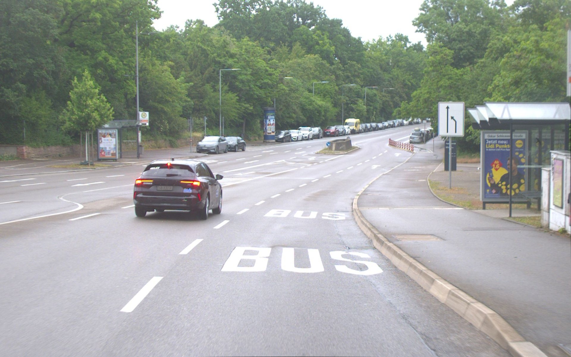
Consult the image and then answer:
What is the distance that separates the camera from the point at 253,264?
14.6 m

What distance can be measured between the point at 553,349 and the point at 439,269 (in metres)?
5.08

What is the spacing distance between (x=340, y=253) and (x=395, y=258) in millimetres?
1213

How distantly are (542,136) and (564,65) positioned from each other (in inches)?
135

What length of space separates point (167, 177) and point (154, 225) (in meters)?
1.98

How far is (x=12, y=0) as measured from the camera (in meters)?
70.2

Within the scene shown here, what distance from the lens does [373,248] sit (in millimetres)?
18512

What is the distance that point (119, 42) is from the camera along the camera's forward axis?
257ft

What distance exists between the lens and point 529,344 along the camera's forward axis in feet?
26.0

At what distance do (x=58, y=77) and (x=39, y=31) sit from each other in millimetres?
3578

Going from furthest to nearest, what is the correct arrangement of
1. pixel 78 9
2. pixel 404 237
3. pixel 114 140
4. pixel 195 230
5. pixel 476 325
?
pixel 78 9
pixel 114 140
pixel 195 230
pixel 404 237
pixel 476 325

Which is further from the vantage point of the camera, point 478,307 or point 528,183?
point 528,183

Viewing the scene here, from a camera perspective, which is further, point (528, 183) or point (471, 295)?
point (528, 183)

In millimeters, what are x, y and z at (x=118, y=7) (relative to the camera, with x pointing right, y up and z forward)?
(-12615, 12651, 77757)

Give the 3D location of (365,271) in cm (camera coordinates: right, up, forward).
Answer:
(113, -132, 1411)

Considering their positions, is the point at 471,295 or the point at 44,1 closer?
the point at 471,295

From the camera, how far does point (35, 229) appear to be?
1905 centimetres

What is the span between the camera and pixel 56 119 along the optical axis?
71.2m

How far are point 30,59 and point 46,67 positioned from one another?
4.63 feet

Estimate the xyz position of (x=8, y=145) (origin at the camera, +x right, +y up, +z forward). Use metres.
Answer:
(-18.82, 2.02, 69.77)

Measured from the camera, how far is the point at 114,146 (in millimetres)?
70468

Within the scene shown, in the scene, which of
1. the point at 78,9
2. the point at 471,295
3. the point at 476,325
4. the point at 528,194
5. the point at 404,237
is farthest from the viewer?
the point at 78,9

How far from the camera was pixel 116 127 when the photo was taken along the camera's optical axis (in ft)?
230
